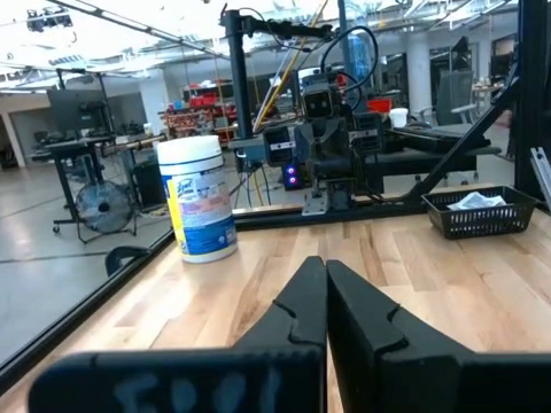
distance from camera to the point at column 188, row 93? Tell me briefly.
Estimated at 376 centimetres.

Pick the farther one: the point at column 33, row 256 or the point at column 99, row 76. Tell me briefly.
The point at column 99, row 76.

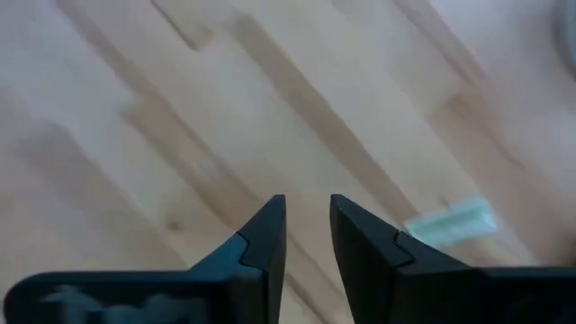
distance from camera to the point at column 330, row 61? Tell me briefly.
Estimated at 19 centimetres.

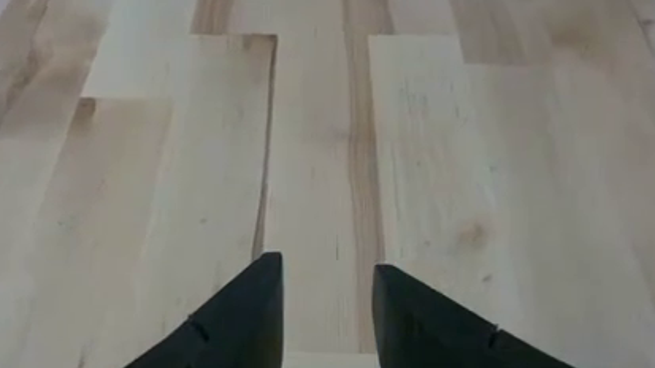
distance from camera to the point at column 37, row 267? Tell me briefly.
Estimated at 17 centimetres.

